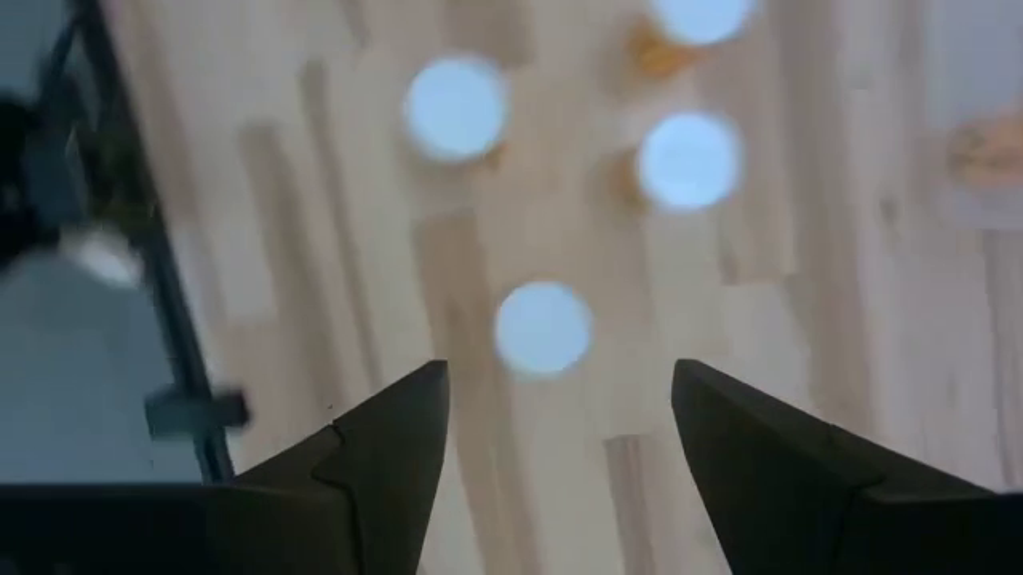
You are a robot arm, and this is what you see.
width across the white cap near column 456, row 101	0.05 metres
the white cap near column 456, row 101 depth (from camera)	0.23 metres
